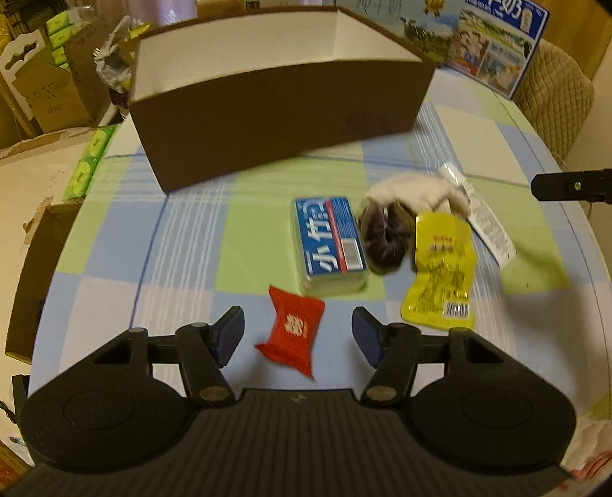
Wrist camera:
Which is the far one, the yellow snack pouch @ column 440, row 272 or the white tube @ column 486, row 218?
It would be the white tube.

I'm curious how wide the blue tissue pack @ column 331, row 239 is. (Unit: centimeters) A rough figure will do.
It's about 5cm across.

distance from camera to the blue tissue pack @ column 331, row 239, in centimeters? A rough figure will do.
Approximately 23cm.

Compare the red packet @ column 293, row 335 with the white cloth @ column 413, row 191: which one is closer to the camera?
The red packet, by the look of it.

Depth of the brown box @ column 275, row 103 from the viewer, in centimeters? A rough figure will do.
Close to 25cm.

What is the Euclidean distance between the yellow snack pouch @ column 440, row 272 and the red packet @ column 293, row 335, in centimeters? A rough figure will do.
About 14cm apart.

